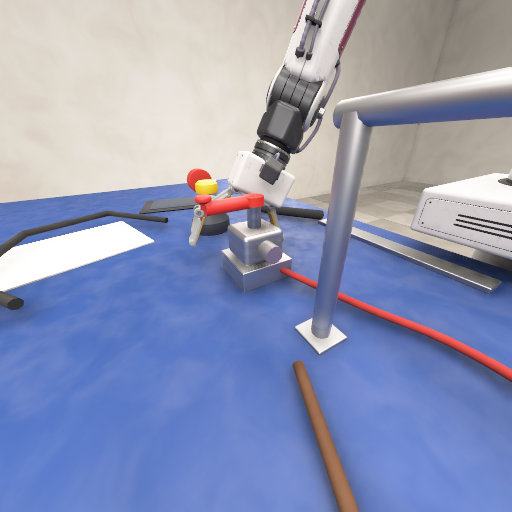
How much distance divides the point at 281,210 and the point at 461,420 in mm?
532

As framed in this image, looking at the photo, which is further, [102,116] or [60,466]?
[102,116]

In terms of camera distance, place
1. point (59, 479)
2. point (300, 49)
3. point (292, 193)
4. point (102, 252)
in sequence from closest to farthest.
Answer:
point (59, 479) → point (300, 49) → point (102, 252) → point (292, 193)

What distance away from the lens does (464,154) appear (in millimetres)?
4090

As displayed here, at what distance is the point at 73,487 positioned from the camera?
0.144m

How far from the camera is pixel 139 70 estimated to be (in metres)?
2.134

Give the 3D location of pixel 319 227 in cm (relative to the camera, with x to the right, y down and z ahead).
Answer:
(16.7, -7.5, 55.2)

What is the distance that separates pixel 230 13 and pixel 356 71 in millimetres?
2152

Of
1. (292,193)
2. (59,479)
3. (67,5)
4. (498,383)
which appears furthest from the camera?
(292,193)

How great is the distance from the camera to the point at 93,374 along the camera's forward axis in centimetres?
21.4

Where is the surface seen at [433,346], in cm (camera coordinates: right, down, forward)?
(19.7, 10.0, 23.3)

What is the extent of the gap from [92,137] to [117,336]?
9.124ft

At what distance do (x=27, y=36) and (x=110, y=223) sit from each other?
251.2 centimetres

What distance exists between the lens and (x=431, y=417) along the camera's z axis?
0.572 ft

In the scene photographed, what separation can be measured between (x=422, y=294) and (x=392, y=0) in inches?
200.99

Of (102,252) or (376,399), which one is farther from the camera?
(102,252)

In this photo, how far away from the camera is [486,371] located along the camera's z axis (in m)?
0.207

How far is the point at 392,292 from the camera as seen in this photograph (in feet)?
1.033

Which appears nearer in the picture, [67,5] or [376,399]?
[376,399]

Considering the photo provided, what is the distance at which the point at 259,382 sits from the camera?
7.99 inches

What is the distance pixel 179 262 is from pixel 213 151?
2793 millimetres

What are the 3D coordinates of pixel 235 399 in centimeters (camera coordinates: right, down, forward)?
(-1.9, 13.0, 19.0)

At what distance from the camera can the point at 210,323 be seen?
27.0 centimetres
